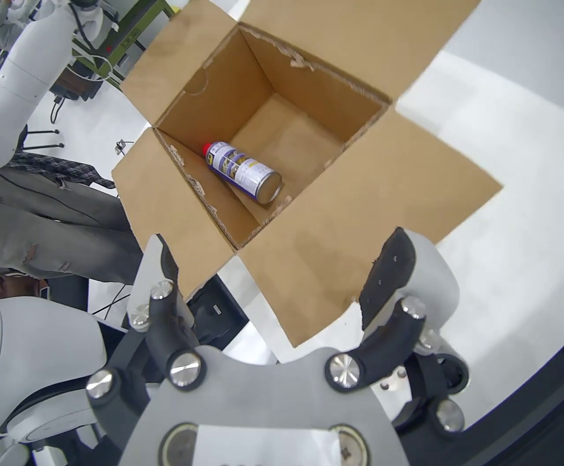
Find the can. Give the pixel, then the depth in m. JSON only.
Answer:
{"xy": [243, 171], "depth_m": 0.379}

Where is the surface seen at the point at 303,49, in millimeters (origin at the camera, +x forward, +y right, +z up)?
(253, 38, 225)

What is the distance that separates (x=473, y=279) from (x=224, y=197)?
1.307 feet

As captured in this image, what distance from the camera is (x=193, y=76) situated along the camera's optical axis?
0.351 meters

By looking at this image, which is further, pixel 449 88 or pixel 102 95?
pixel 102 95

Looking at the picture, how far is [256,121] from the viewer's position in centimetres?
46.7

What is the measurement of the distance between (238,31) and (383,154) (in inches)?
13.11

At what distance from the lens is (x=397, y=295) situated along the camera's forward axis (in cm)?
7.5

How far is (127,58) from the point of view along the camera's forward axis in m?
1.576

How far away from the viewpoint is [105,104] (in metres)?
1.998

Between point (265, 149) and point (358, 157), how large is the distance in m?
0.274

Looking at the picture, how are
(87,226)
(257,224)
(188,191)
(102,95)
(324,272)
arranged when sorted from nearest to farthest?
1. (324,272)
2. (188,191)
3. (257,224)
4. (87,226)
5. (102,95)

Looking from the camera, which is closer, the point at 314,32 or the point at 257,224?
the point at 314,32

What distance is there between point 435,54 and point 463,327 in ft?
1.092

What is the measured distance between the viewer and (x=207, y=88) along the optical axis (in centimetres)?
37.5

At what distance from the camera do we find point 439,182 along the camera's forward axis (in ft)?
0.562

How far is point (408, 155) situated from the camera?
0.614ft

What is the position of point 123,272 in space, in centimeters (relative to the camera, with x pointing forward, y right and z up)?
(87.6, -63.9, -19.5)
